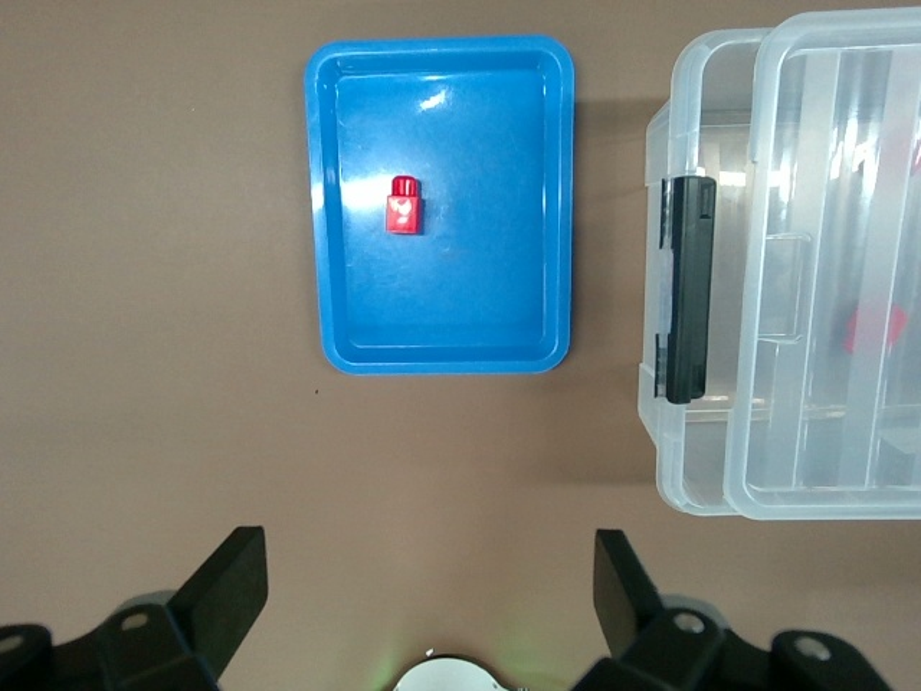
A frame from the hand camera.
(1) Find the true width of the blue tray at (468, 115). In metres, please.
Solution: 0.26 meters
